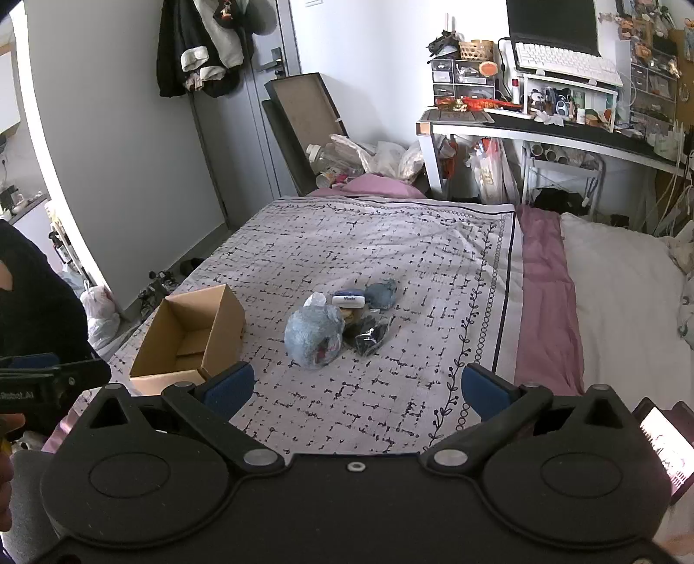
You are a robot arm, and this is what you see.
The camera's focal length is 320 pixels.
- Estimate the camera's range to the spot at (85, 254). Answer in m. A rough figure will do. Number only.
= 1.17
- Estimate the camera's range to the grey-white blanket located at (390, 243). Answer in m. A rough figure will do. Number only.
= 0.72
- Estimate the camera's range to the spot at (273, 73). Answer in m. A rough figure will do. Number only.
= 1.25
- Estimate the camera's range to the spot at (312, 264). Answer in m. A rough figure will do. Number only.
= 0.71
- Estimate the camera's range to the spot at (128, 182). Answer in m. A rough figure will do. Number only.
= 1.26
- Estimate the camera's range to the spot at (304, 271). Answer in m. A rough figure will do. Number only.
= 0.69
